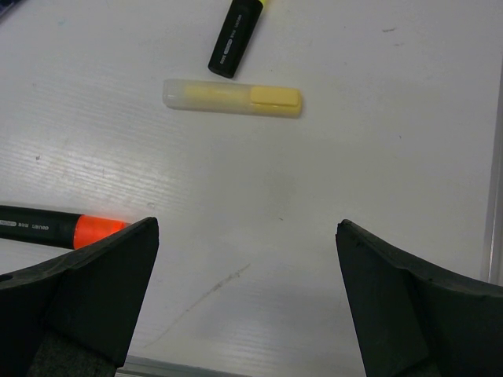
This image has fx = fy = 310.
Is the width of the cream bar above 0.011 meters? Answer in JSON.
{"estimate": true}

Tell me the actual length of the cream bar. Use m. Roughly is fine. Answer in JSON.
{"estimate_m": 0.12}

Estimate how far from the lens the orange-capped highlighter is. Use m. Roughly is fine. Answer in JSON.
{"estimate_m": 0.23}

